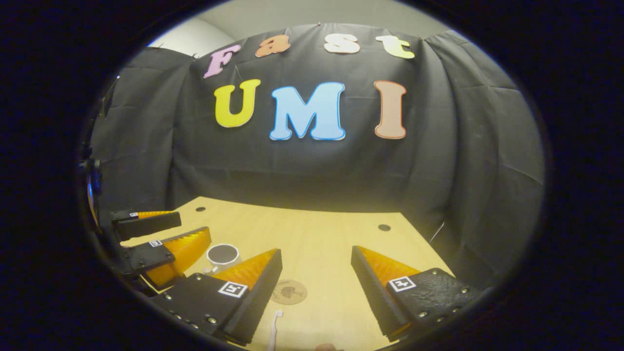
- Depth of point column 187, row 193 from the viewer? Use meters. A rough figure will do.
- 0.68 meters.
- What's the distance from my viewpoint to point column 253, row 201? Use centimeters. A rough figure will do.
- 70 centimeters.
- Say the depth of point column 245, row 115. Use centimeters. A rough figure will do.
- 57 centimeters.
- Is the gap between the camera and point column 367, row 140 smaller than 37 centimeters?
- Nope.
